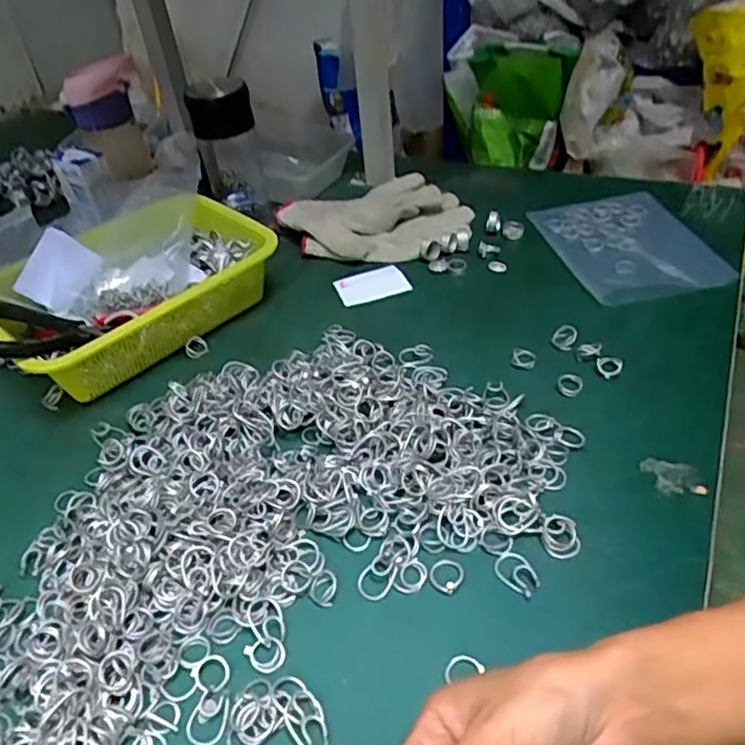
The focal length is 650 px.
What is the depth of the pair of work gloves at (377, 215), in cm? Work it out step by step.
Endpoints: (301, 250), (472, 209)
Physical size ≈ 21.3 cm
Apparent size = √((472 − 301)² + (250 − 209)²) = 176 px
Depth = focal length × physical size ÷ apparent size = 650 × 21.3 ÷ 176 = 78.7 cm
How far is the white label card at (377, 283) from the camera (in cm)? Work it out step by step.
Endpoints: (338, 296), (405, 276)
Physical size ≈ 7.6 cm
Apparent size = √((405 − 338)² + (296 − 276)²) = 70 px
Depth = focal length × physical size ÷ apparent size = 650 × 7.6 ÷ 70 = 70.6 cm
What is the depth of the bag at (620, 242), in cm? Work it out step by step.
Endpoints: (527, 213), (738, 275)
Physical size ≈ 23.9 cm
Apparent size = √((738 − 527)² + (275 − 213)²) = 220 px
Depth = focal length × physical size ÷ apparent size = 650 × 23.9 ÷ 220 = 70.6 cm
